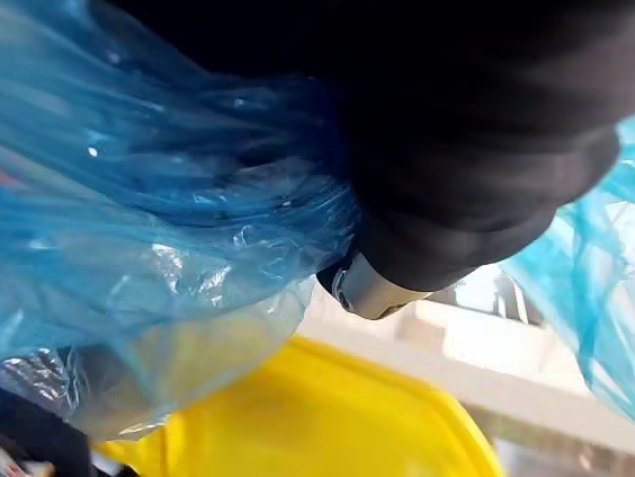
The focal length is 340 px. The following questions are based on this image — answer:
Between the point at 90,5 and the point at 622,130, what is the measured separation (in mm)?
200

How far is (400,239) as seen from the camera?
0.266ft

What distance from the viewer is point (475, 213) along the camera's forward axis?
0.07 metres

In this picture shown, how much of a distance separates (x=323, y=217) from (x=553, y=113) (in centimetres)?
5.1

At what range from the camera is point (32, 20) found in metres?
0.14

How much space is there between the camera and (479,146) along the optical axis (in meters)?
0.06

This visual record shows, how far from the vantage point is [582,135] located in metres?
0.06

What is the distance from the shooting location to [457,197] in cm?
7.0

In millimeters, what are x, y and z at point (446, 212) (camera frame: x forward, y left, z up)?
(73, -28, 6)

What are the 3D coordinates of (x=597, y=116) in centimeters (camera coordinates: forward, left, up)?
(5.5, -4.6, 2.0)

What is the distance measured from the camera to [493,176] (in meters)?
0.07

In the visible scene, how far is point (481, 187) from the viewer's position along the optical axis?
0.07 m

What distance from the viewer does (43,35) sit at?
13.7cm

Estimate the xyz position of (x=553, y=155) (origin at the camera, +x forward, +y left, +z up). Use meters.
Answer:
(0.062, -0.043, 0.015)
